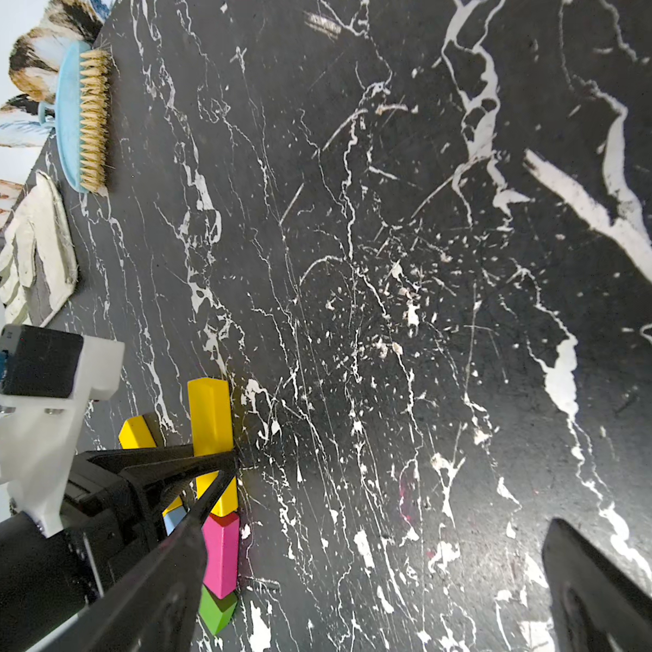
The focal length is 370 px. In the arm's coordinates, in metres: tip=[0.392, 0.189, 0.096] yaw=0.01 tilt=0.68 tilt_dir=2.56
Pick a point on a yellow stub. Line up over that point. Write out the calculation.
Yellow stub: at (222, 503)
Going straight down, the gripper lands at: (482, 435)
Gap right in the picture ≈ -0.184 m
Gap up in the picture ≈ -0.085 m
Picture right, in the arm's axes = (cos(yaw), sin(yaw)) = (cos(0.01), sin(0.01)) = (1.000, 0.010)
Picture up, in the arm's axes = (-sin(yaw), cos(yaw)) = (-0.010, 1.000)
Move = gap right × picture right + gap up × picture up = -0.184 × (1.000, 0.010) + (-0.085) × (-0.010, 1.000) = (-0.183, -0.087) m
Target = tip + move = (0.392, 0.189) + (-0.183, -0.087) = (0.209, 0.102) m
Distance to move = √((-0.183)² + (-0.087)²) = 0.203 m
Lined up before moving (within 0.02 m)? 0.203 ≥ 0.02, so no
